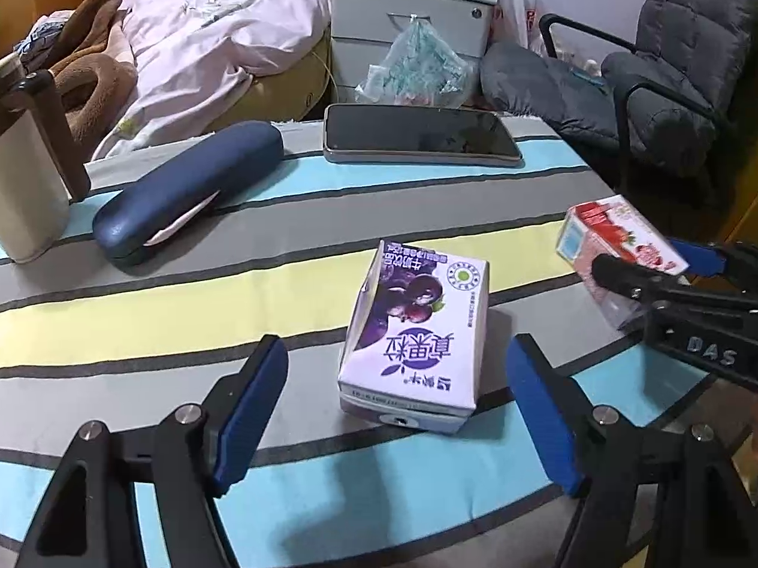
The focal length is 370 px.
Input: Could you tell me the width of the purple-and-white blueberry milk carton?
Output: For the purple-and-white blueberry milk carton, the width is 50 millimetres.
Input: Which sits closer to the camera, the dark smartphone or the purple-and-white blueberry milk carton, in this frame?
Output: In the comparison between the dark smartphone and the purple-and-white blueberry milk carton, the closer to the camera is the purple-and-white blueberry milk carton.
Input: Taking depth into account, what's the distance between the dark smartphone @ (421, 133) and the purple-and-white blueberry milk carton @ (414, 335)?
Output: Straight-line distance, the dark smartphone to the purple-and-white blueberry milk carton: 198 millimetres.
